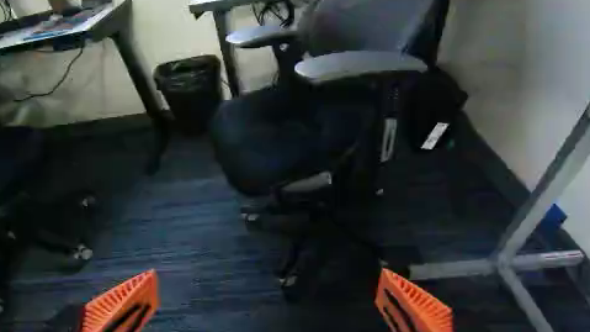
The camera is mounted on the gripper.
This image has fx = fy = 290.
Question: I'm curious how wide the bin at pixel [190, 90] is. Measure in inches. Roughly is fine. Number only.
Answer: 13

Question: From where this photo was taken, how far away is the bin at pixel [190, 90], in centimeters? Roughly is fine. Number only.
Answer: 169

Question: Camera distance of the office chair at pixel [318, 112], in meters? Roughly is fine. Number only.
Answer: 0.86

